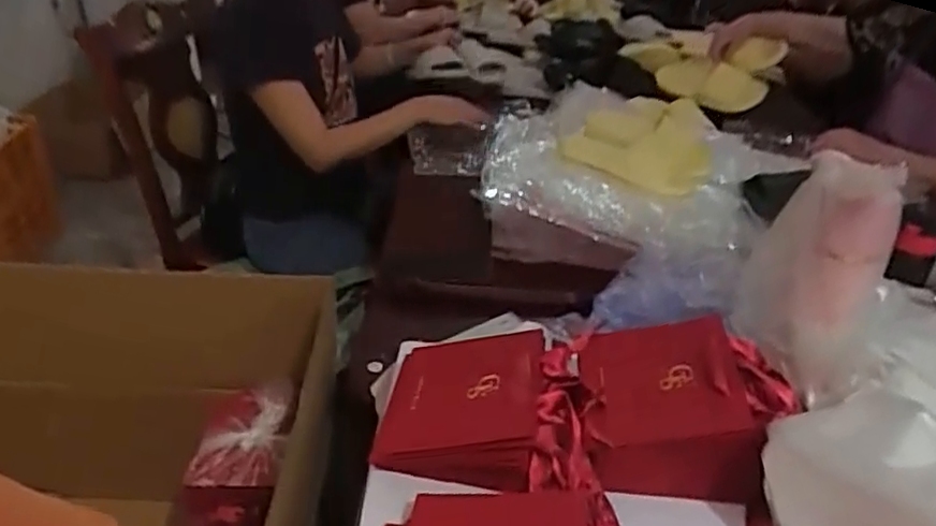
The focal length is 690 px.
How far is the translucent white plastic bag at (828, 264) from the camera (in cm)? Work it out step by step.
Edge pixels: (882, 165), (810, 408)
True size ~ 23.1 cm
Size in pixels = sqrt((882 - 810)**2 + (408 - 165)**2) = 253 px
Distance = focal length * true size / size in pixels = 690 * 23.1 / 253 = 63.0 cm
